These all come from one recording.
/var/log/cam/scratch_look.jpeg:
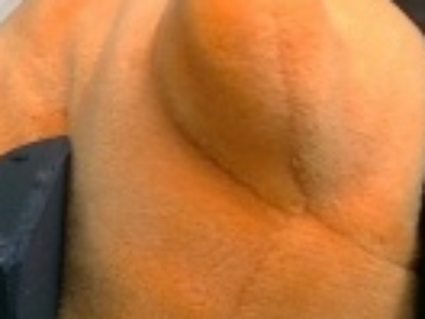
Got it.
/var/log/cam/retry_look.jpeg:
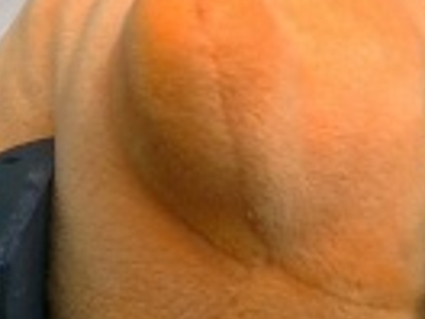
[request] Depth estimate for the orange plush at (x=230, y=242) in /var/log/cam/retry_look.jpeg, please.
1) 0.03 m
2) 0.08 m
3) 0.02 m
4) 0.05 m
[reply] 2) 0.08 m
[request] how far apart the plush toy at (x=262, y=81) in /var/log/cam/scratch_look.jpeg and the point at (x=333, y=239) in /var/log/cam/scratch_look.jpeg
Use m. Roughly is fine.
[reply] 0.02 m
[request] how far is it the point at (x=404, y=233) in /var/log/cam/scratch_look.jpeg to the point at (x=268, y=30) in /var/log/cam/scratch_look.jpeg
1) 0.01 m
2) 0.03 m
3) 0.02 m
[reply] 2) 0.03 m
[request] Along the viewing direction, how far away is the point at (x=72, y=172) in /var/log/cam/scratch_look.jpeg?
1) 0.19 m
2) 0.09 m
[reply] 2) 0.09 m
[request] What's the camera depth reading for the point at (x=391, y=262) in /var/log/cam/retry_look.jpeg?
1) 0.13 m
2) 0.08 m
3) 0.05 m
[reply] 2) 0.08 m
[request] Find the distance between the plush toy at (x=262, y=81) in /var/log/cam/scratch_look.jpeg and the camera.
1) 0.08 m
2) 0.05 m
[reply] 1) 0.08 m
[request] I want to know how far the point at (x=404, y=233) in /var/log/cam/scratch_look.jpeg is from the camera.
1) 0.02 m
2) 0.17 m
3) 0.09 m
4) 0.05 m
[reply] 3) 0.09 m
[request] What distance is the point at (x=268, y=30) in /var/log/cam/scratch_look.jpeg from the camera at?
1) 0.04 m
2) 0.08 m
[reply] 2) 0.08 m
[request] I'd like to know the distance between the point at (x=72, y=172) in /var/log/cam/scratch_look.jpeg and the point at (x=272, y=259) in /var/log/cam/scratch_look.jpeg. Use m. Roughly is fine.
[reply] 0.03 m
